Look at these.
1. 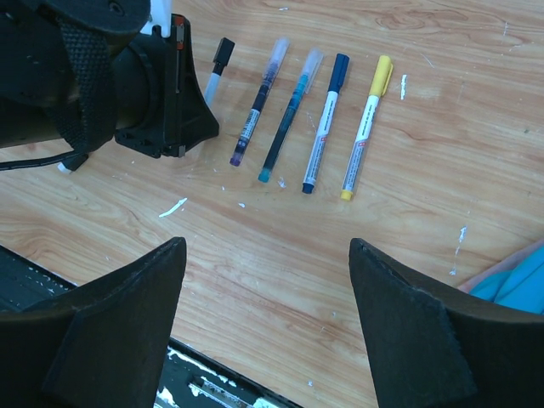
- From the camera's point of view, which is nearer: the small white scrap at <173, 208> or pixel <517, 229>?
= pixel <517, 229>
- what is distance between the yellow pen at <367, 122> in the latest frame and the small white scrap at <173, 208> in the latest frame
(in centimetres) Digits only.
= 20.2
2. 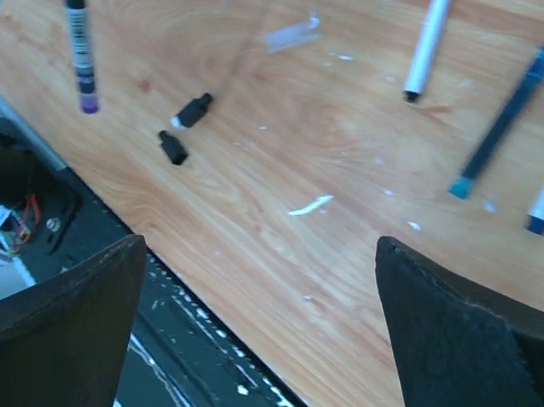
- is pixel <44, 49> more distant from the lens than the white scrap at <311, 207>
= yes
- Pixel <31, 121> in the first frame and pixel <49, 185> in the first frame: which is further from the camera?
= pixel <49, 185> in the first frame
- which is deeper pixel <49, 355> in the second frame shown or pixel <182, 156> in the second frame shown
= pixel <182, 156> in the second frame shown
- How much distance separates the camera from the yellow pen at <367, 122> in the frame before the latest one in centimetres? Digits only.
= 29.6
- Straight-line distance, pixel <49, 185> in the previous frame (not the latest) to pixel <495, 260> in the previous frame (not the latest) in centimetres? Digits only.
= 44.6
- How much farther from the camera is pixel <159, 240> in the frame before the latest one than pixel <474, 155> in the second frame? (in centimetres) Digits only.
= 7.5
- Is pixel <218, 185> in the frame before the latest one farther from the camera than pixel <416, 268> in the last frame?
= yes
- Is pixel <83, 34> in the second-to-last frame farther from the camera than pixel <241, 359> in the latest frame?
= no
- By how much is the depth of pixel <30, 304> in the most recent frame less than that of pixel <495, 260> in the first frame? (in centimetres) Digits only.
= 17.3
